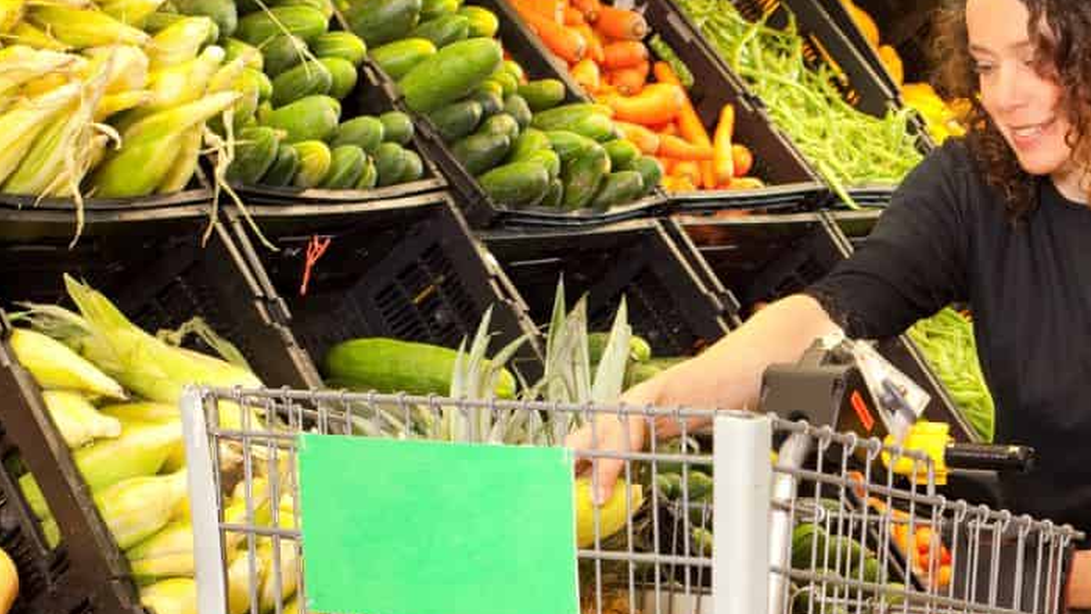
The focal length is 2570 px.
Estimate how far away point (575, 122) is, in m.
3.91
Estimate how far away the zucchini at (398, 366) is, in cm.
349.6
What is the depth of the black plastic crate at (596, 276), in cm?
402.7
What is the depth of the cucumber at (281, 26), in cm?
359.0
